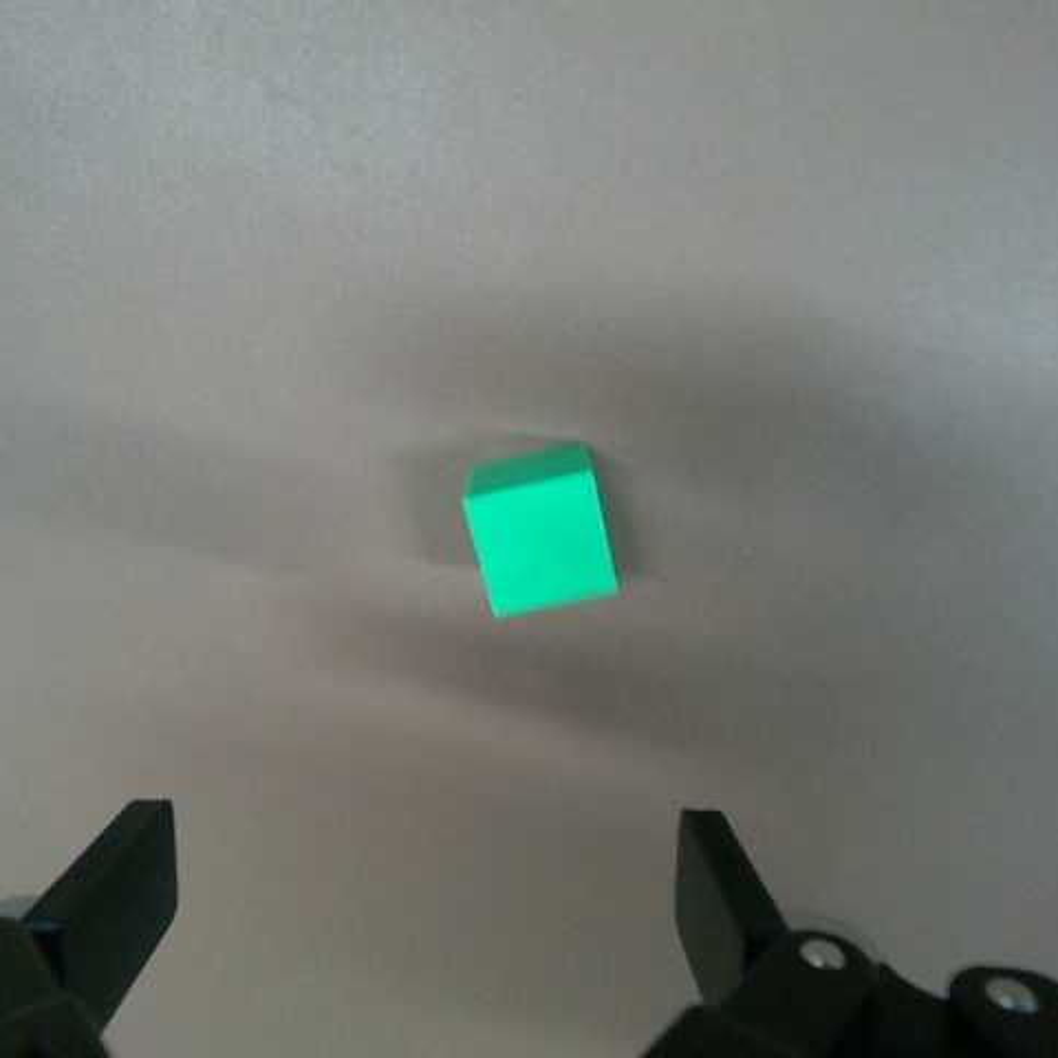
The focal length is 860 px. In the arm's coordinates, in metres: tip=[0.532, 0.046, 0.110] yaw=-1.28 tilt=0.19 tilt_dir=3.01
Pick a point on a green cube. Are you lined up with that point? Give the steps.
Green cube: at (530, 505)
Going straight down, the gripper lands at: (472, 653)
Error right in the picture ≈ 0.018 m
Error up in the picture ≈ 0.054 m
Picture right, in the arm's axes = (cos(yaw), sin(yaw)) = (cos(-1.28), sin(-1.28)) = (0.287, -0.958)
Picture up, in the arm's axes = (-sin(yaw), cos(yaw)) = (0.958, 0.287)
Move = error right × picture right + error up × picture up = 0.018 × (0.287, -0.958) + 0.054 × (0.958, 0.287) = (0.057, -0.002) m
New position = tip + move = (0.532, 0.046) + (0.057, -0.002) = (0.589, 0.044) m
Distance to move = √(0.057² + (-0.002)²) = 0.057 m
Lined up (within 0.02 m)? 0.057 ≥ 0.02, so no
